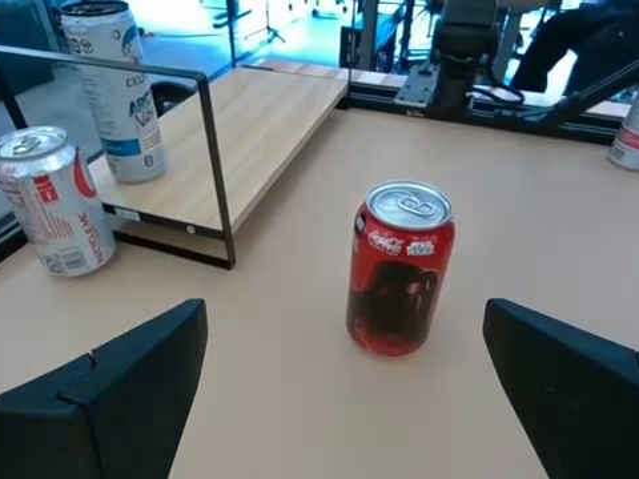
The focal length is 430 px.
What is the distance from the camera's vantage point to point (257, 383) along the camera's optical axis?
0.32 metres

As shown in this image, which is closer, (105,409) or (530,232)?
(105,409)

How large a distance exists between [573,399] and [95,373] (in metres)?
0.08

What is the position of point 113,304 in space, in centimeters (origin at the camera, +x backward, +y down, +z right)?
(-37.8, 5.8, -18.4)

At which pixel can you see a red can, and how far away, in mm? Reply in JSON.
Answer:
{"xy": [400, 270], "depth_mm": 277}

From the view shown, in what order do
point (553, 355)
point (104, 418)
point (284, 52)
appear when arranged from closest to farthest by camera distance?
point (104, 418)
point (553, 355)
point (284, 52)

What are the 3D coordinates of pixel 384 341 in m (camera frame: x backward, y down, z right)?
(-0.325, 0.076, 0.048)

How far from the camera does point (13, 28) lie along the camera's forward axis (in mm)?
3145

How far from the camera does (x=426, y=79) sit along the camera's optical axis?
30.19 inches

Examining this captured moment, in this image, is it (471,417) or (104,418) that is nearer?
(104,418)

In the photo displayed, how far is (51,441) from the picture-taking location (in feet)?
0.17

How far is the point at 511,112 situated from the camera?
0.69 m

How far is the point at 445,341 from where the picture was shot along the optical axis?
35.8 cm

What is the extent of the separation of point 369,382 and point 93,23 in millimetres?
359

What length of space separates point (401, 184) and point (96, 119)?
29.5cm

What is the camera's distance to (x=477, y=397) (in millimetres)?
319

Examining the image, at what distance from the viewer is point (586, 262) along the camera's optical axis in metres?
0.44

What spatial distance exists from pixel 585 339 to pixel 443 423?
0.25m
